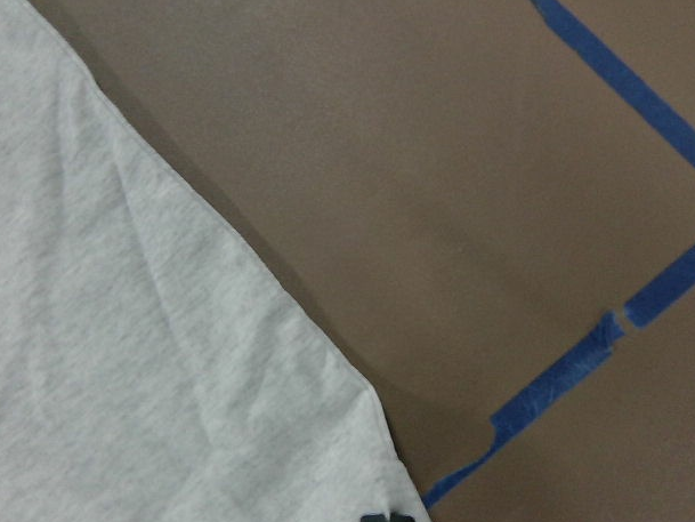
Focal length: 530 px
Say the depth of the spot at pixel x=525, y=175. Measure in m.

0.198

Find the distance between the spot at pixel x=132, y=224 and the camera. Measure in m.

0.212

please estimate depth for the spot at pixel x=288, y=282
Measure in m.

0.203

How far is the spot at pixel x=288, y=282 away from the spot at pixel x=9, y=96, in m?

0.150

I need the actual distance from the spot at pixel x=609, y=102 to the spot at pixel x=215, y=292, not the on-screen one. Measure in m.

0.166

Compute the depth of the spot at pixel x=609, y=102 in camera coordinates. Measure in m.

0.199

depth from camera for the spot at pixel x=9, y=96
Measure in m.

0.228

